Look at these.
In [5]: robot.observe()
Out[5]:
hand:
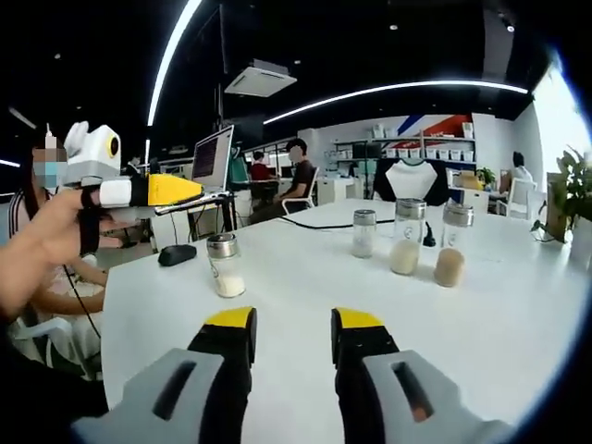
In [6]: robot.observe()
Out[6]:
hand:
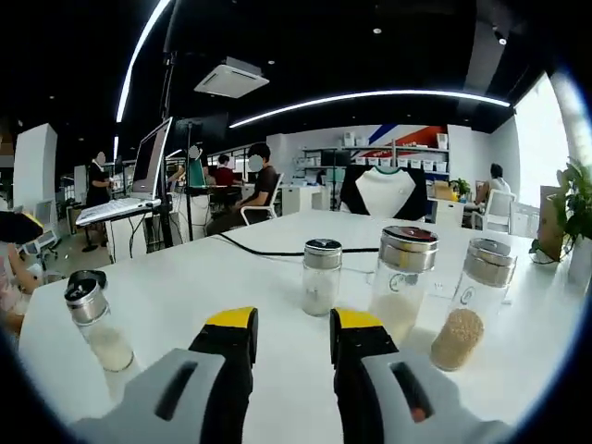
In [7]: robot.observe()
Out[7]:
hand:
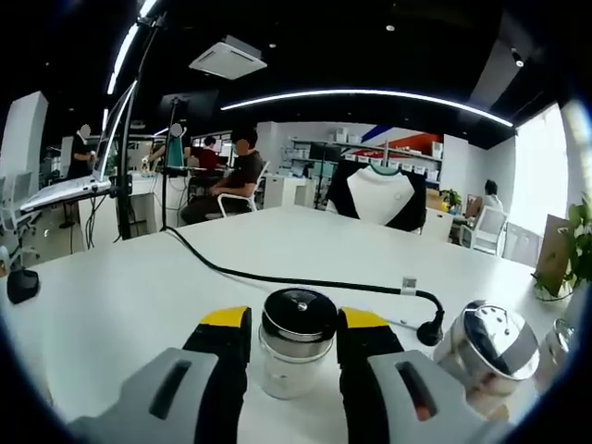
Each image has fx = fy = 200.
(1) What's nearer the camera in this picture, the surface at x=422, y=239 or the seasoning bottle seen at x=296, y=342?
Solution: seasoning bottle seen at x=296, y=342
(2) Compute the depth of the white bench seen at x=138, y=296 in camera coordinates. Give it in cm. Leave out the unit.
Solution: 18
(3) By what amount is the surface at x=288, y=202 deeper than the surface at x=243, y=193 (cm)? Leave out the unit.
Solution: 186
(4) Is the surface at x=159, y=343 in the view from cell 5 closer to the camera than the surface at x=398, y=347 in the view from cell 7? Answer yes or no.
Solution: No.
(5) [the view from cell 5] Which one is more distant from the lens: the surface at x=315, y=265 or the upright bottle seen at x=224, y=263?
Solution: surface at x=315, y=265
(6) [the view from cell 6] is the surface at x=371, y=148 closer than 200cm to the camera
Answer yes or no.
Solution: No.
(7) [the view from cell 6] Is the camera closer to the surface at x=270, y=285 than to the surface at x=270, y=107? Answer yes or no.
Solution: Yes.
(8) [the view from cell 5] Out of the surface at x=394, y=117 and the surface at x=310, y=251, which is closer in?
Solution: surface at x=310, y=251
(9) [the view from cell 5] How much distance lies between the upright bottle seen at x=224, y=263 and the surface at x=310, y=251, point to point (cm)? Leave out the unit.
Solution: 22
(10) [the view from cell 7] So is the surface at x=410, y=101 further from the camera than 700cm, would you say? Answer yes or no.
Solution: No.
